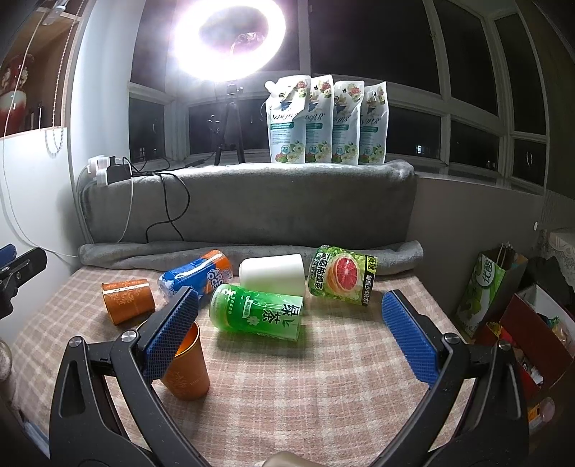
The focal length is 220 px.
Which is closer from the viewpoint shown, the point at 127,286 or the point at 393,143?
the point at 127,286

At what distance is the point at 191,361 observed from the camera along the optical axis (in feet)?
0.521

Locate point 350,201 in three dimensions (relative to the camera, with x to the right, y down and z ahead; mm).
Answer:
(118, -49, 410)

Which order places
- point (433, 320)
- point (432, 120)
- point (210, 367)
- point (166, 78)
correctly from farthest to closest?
point (432, 120) > point (166, 78) > point (433, 320) > point (210, 367)

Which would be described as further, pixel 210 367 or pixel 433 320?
pixel 433 320

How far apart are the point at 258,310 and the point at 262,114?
1.076m

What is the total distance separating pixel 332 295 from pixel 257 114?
1055 mm

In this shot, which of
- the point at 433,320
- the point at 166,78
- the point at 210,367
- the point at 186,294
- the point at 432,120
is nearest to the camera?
the point at 186,294

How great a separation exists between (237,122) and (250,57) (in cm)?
16.8

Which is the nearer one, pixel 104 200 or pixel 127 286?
pixel 127 286

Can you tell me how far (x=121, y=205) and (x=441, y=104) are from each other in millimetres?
1593

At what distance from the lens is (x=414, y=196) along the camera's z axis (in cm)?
40.3

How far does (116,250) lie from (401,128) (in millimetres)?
1384

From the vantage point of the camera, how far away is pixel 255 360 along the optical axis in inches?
9.29

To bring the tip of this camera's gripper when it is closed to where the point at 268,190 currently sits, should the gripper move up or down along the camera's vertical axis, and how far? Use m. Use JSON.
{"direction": "up", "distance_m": 0.104}

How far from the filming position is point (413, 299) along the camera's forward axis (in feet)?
1.051

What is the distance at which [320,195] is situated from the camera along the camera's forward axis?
0.407m

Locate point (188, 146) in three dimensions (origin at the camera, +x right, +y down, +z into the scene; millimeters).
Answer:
(-571, -458, 1108)

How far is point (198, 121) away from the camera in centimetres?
106.9

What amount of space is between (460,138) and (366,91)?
1113 mm

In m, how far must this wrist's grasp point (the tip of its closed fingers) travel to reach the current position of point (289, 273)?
0.188

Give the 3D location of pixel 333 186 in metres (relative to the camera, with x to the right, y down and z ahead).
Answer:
(0.083, -0.074, 0.401)

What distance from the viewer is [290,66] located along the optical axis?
932 millimetres

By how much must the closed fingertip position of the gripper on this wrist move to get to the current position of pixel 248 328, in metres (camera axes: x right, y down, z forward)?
(-0.051, 0.089, 0.122)

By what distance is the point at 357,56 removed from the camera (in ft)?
2.966

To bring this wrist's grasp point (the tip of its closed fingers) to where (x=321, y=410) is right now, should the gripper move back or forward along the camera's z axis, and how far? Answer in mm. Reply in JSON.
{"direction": "forward", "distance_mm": 38}

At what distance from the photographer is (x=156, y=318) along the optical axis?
7.5cm
